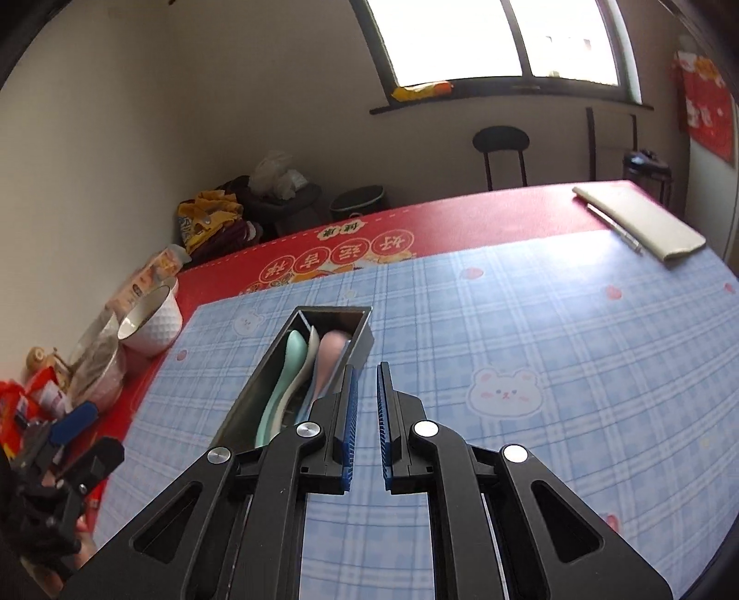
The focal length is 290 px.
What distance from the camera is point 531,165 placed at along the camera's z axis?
101.4cm

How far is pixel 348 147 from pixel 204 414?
1.15m

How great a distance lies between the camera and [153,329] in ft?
1.27

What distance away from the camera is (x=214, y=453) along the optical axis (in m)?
0.07

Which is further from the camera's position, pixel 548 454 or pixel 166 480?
pixel 166 480

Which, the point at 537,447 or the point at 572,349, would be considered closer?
the point at 537,447

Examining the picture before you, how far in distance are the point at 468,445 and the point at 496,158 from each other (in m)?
1.27

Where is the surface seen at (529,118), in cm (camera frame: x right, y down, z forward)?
(71.7, -82.1, 88.3)

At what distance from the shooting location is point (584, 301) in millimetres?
244

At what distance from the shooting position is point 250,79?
88.4 centimetres

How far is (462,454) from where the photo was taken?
0.217 feet

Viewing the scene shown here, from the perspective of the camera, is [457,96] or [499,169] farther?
[499,169]

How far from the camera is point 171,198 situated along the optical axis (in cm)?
86.1

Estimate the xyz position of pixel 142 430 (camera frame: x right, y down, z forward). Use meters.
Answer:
(-0.320, 0.178, 0.288)

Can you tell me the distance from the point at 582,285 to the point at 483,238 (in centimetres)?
16.8

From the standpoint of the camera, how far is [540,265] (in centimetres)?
30.9

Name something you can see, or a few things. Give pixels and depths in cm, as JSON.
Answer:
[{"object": "spoons", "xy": [298, 362], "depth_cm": 27.4}, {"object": "tray", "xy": [259, 393], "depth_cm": 25.7}]

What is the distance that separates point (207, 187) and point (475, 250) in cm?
119.3
